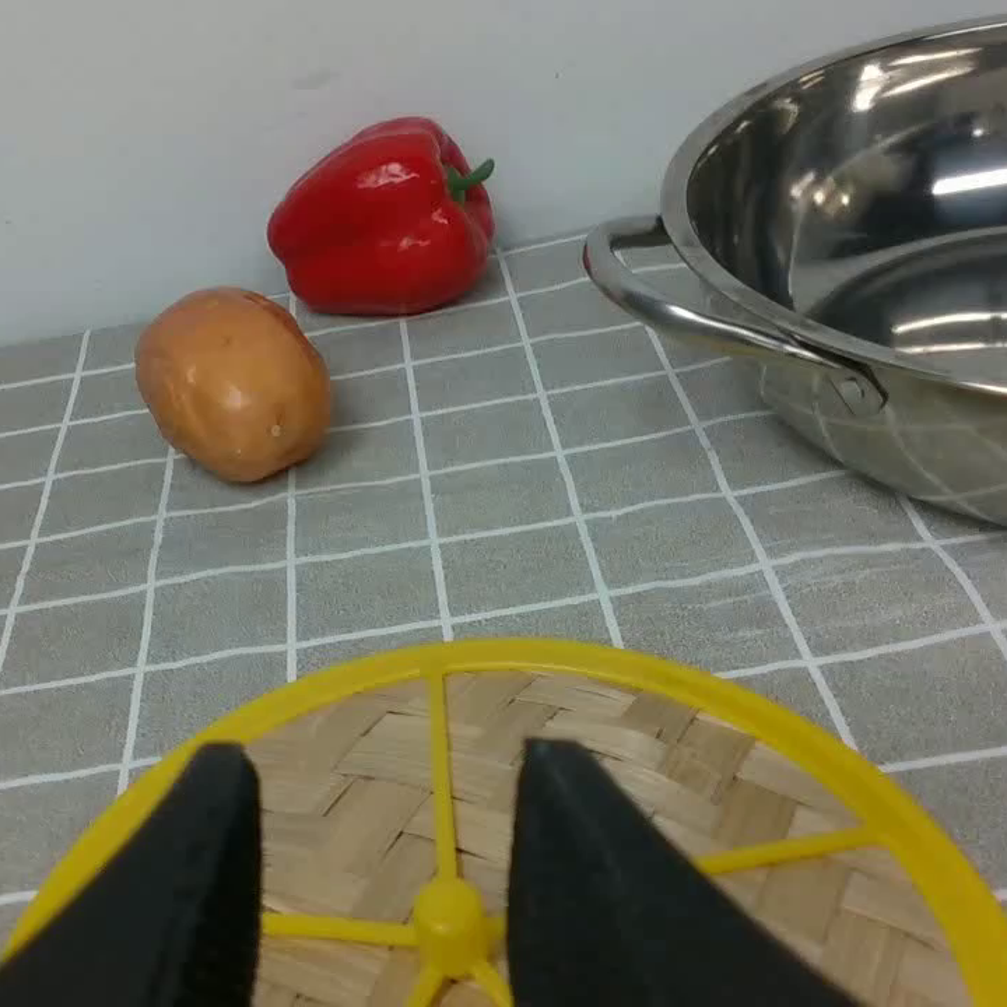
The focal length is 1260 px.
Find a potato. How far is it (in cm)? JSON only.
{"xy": [231, 372], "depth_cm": 39.5}
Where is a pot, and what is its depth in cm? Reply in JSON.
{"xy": [951, 225], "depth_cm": 45.7}
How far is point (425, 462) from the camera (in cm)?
41.1
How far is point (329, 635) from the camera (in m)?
0.353
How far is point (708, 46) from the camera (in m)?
0.491
